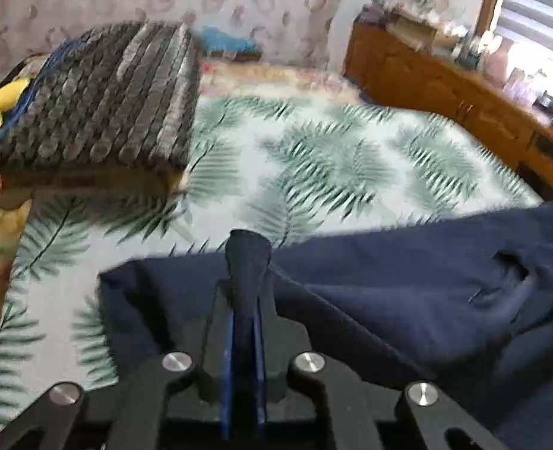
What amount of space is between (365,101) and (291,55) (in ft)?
3.076

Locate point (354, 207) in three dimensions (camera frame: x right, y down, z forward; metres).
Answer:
(0.078, -0.017, 0.363)

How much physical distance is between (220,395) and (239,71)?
1.541 m

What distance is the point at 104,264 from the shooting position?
243 mm

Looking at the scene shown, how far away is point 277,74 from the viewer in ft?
4.969

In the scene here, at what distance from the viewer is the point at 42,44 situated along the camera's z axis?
5.266ft

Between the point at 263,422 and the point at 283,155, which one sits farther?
the point at 283,155

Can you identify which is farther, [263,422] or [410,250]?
[410,250]

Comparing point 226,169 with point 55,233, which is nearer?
point 55,233

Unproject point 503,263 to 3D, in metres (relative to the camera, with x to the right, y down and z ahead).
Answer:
(0.235, 0.043, 0.324)

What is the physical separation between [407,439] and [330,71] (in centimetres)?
262.4

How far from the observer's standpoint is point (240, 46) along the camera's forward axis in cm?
196.2

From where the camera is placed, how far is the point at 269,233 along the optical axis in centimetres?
30.8

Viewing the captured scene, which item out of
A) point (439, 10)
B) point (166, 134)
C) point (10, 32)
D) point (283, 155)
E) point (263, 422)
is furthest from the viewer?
point (439, 10)

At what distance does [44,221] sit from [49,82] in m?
0.149

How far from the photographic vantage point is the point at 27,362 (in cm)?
17.1

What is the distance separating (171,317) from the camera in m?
0.203

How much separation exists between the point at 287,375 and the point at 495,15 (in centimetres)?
239.9

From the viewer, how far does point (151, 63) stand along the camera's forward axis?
35.4 centimetres

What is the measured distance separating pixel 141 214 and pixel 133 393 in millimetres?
243

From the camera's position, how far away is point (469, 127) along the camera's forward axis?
59.58 inches

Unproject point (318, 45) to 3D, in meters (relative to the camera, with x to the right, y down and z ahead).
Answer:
(0.298, -1.177, 2.205)

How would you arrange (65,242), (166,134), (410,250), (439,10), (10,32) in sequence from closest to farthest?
1. (65,242)
2. (166,134)
3. (410,250)
4. (10,32)
5. (439,10)
